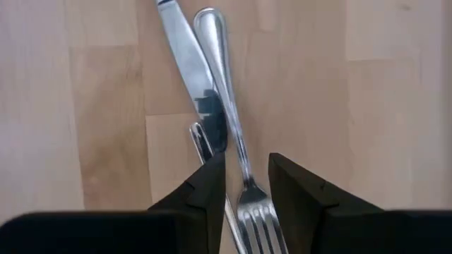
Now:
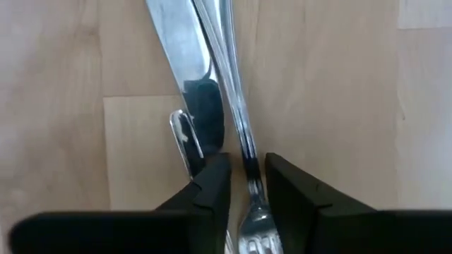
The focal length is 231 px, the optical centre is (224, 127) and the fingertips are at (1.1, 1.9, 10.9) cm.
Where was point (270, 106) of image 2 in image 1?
[254, 117]
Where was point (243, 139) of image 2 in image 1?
[237, 141]
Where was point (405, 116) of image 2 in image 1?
[354, 122]
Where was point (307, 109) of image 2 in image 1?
[281, 118]
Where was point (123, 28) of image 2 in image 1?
[157, 71]
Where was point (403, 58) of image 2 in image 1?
[350, 82]
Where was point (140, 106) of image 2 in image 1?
[169, 120]
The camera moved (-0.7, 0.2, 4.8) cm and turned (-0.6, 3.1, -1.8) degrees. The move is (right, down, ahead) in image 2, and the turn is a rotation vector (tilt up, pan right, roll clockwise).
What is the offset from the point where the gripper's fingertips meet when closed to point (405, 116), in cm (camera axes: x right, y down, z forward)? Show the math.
Match in image 1: (354, 122)
Lens distortion: small
Corrected for the turn = (354, 122) rotated by (0.6, -3.1, 1.8) degrees = (338, 124)
Disparity in x = 338 − 405 = -67 px
Pixels from centre = 338 − 224 = 114 px
Depth = (focal length × move right − pixels from centre × move ahead) / disparity = (231 × (-0.7) − 114 × 4.8) / (-67) = (-161.7 − 547.2) / (-67) = -708.9 / (-67) = 10.6 cm
Right of the camera = (x − centre x) × depth / focal length = (405 − 224) × 10.6 / 231 = 8.3 cm
Down from the camera = (y − centre y) × depth / focal length = (116 − 127) × 10.6 / 231 = -0.5 cm
From the fingertips = (right, down, depth) − fingertips = (8.3, -0.5, 10.6) − (1.1, 1.9, 10.9) = (7.2, -2.4, -0.3) cm
Between the fingers? no
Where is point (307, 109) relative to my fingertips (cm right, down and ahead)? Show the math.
Match in image 1: (281, 118)
Lens distortion: small
Corrected for the turn = (281, 118) rotated by (0.6, -3.1, 1.8) degrees = (268, 117)
Disparity in x = 268 − 307 = -39 px
Pixels from centre = 268 − 224 = 44 px
Depth = (focal length × move right − pixels from centre × move ahead) / disparity = (231 × (-0.7) − 44 × 4.8) / (-39) = (-161.7 − 211.2) / (-39) = -372.9 / (-39) = 9.6 cm
Right of the camera = (x − centre x) × depth / focal length = (307 − 224) × 9.6 / 231 = 3.4 cm
Down from the camera = (y − centre y) × depth / focal length = (109 − 127) × 9.6 / 231 = -0.7 cm
From the fingertips = (right, down, depth) − fingertips = (3.4, -0.7, 9.6) − (1.1, 1.9, 10.9) = (2.3, -2.6, -1.3) cm
Between the fingers? no
